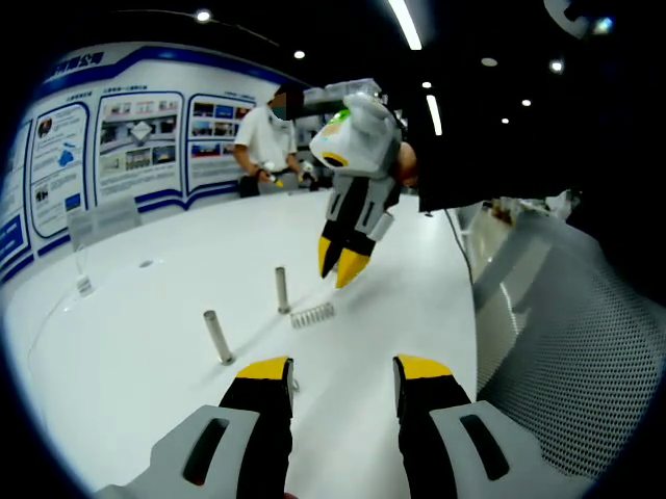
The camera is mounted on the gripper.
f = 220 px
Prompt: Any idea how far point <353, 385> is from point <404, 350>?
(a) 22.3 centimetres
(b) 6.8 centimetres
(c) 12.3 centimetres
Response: (b) 6.8 centimetres

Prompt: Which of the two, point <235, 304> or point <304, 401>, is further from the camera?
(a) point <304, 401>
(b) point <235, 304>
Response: (b) point <235, 304>

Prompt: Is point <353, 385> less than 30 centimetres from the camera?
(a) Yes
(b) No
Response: (a) Yes

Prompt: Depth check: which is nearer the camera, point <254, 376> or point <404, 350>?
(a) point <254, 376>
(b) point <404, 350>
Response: (a) point <254, 376>

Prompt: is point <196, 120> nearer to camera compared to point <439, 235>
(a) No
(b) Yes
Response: (a) No

